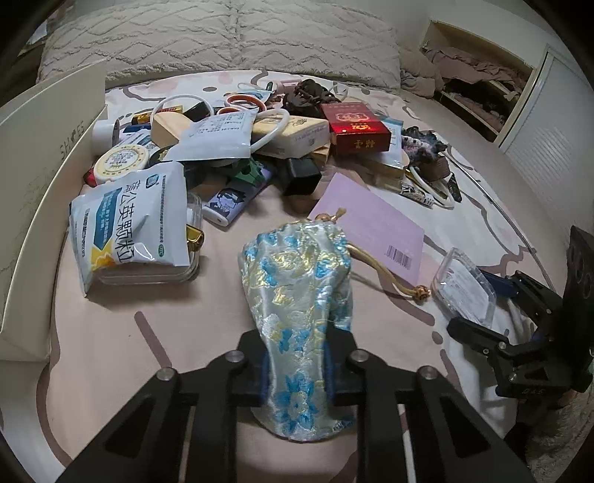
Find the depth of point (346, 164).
approx. 20.9 cm
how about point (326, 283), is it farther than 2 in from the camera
yes
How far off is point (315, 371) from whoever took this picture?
approx. 8.4 cm
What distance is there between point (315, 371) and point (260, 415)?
approx. 3.4 cm
